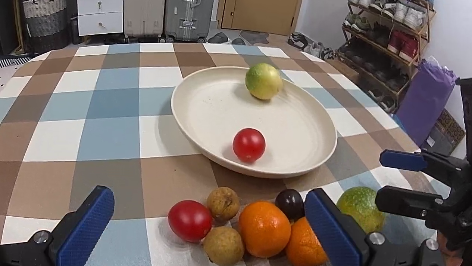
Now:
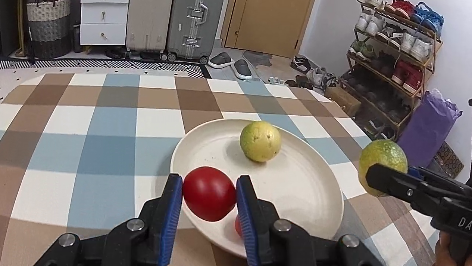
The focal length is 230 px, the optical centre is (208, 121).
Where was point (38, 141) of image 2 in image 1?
[48, 100]
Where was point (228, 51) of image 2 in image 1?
[225, 31]
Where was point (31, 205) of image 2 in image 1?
[42, 149]
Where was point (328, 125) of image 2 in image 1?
[320, 79]
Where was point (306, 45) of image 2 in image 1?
[301, 22]
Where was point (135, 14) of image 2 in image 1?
[131, 2]
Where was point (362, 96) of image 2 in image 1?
[359, 67]
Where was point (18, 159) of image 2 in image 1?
[30, 115]
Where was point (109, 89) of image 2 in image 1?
[113, 56]
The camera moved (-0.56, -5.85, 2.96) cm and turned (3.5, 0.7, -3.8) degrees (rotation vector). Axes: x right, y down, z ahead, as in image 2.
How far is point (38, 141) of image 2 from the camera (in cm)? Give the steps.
Match in image 1: (48, 100)
Lens distortion: too large to triangulate
Depth by eye ≈ 25.5 cm
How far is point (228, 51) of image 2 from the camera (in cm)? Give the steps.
Match in image 1: (225, 31)
Lens distortion: too large to triangulate
Depth by eye ≈ 287.3 cm
